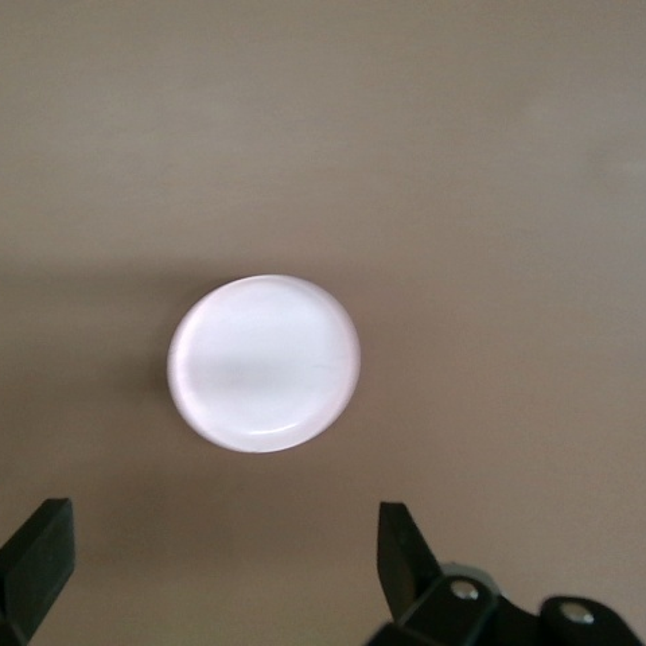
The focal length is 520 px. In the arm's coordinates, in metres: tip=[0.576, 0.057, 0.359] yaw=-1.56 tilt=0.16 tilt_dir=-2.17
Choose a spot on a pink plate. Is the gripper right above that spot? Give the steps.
Pink plate: pixel (263, 364)
Spot straight below the gripper: (202, 313)
Error right in the picture ~ 0.059 m
Error up in the picture ~ -0.057 m
Picture right, in the arm's axes = (cos(yaw), sin(yaw)) = (cos(-1.56), sin(-1.56)) = (0.011, -1.000)
Picture up, in the arm's axes = (-sin(yaw), cos(yaw)) = (1.000, 0.011)
Move = error right * picture right + error up * picture up = 0.059 * (0.011, -1.000) + (-0.057) * (1.000, 0.011) = (-0.056, -0.060) m
Goal = tip + move = (0.576, 0.057) + (-0.056, -0.060) = (0.520, -0.003) m
Distance to move = sqrt((-0.056)**2 + (-0.060)**2) = 0.082 m
Lined up (within 0.02 m)? 0.082 >= 0.02, so no
